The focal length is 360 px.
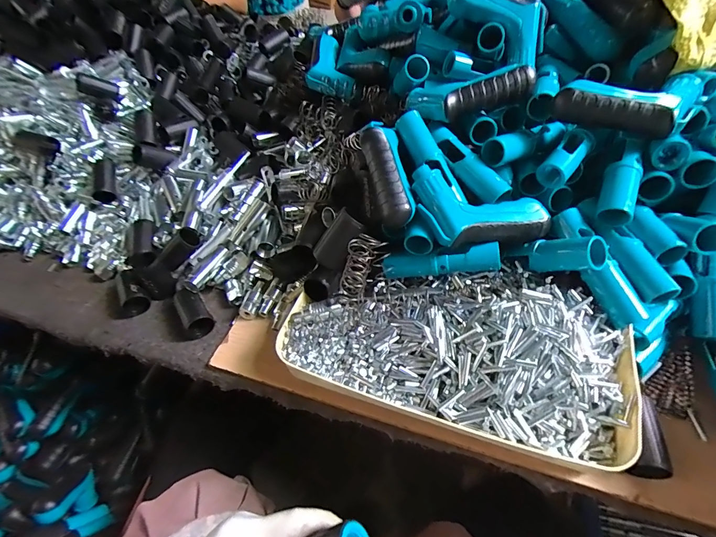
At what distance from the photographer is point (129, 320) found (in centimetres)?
47.6

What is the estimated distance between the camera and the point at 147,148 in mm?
571

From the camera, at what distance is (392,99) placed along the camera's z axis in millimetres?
494

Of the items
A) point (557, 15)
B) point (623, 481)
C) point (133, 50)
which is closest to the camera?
point (623, 481)

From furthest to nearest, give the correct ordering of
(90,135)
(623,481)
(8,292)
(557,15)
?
(90,135) > (8,292) > (557,15) > (623,481)

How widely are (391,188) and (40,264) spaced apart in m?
0.603

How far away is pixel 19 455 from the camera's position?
0.607 metres

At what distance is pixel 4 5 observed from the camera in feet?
2.158

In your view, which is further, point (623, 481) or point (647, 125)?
point (647, 125)

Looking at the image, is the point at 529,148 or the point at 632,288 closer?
the point at 632,288

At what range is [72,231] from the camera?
1.831ft

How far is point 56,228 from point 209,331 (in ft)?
1.134

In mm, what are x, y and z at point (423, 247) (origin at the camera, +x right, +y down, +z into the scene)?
(67, -21, 370)

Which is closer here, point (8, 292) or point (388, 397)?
point (388, 397)

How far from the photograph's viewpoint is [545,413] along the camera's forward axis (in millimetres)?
302

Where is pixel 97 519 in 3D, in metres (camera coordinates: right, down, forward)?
(-0.406, 0.391, 0.558)

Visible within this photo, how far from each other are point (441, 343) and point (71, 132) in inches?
28.42

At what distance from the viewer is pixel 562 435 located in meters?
0.304

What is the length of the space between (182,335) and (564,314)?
42.1 centimetres

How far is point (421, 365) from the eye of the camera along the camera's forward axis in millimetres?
340

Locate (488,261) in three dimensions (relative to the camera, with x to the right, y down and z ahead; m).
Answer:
(0.131, -0.007, 0.361)

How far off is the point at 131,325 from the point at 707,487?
2.040 feet

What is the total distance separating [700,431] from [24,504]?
90.6 cm
